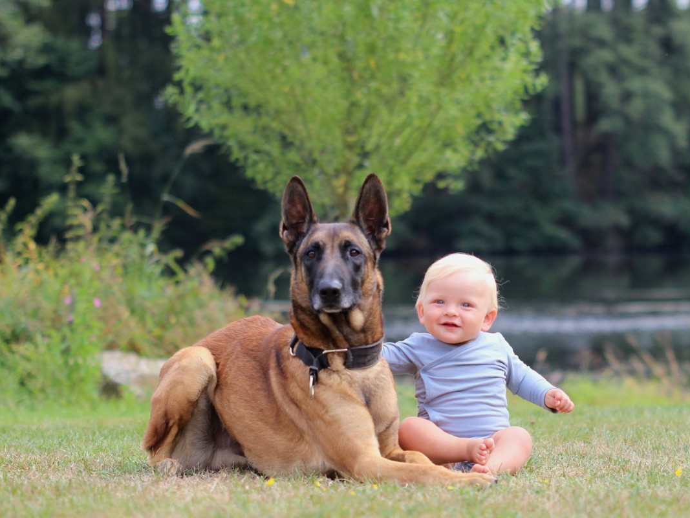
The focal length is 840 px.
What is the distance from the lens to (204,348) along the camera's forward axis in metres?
5.14

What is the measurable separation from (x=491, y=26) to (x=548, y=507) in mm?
7722

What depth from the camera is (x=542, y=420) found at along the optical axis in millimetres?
7731

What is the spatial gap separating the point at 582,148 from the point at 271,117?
4766 cm

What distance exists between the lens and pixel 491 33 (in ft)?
34.0

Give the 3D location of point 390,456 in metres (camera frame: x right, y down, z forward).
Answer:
(0.25, 1.08, 4.57)

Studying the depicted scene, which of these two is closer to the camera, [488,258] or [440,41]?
[440,41]

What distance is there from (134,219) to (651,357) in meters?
11.6

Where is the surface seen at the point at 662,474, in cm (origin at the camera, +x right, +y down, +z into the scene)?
(172, 116, 448)

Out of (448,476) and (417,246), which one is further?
(417,246)

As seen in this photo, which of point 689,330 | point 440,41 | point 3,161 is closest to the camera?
point 440,41

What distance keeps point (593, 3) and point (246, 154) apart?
4744 cm

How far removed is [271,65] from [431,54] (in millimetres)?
2061

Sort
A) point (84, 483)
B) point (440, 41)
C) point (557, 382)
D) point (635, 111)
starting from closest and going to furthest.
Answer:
point (84, 483)
point (440, 41)
point (557, 382)
point (635, 111)

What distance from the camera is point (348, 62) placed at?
429 inches

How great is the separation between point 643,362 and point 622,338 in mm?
3082

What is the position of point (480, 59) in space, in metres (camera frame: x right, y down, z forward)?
(1.75, -2.58, 10.80)

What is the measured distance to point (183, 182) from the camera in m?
45.1

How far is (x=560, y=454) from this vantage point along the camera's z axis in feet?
17.4

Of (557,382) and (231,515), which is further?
(557,382)

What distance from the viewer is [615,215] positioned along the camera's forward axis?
5137cm

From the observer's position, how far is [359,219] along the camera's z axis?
15.5ft

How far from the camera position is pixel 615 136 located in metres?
52.7
